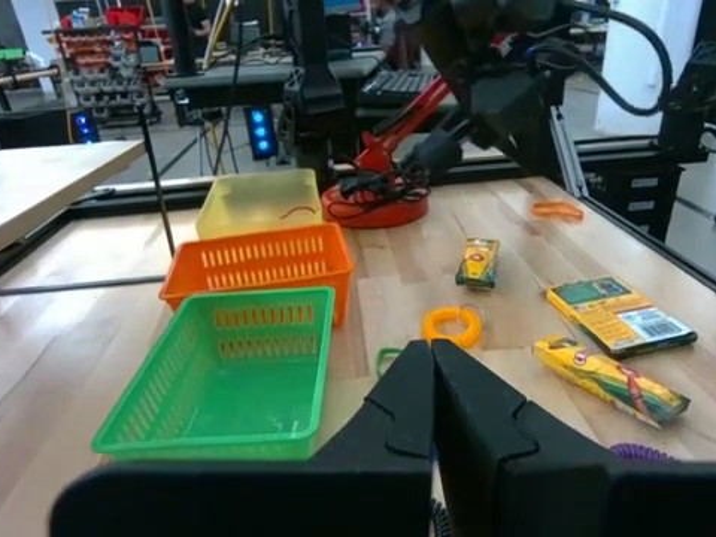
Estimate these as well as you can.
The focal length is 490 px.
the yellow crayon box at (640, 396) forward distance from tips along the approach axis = 0.15 m.
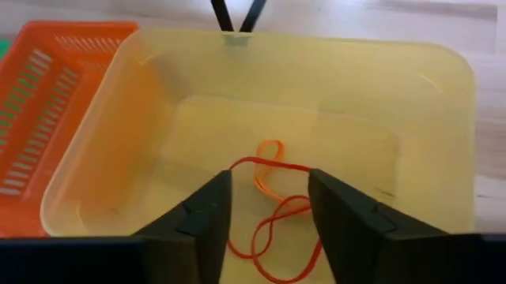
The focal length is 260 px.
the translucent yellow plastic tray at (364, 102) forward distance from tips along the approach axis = 0.06 m.
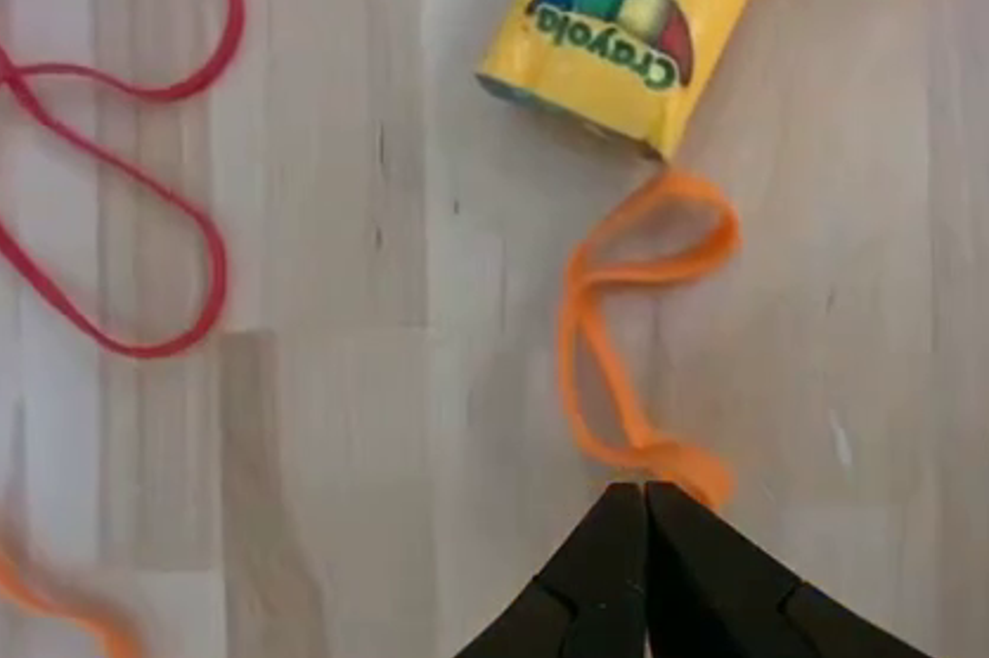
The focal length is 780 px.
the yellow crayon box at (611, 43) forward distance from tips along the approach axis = 0.03 m.
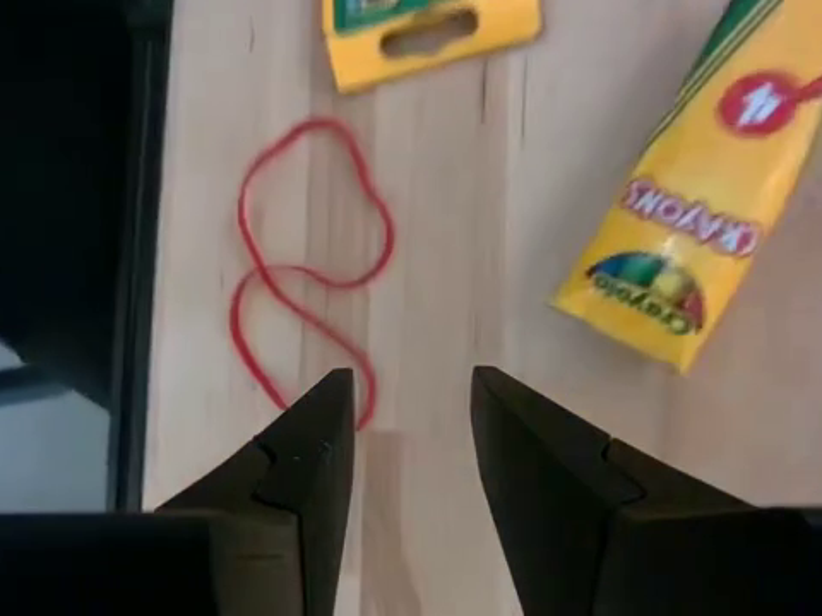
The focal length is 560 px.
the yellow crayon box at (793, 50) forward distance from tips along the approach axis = 0.04 m.
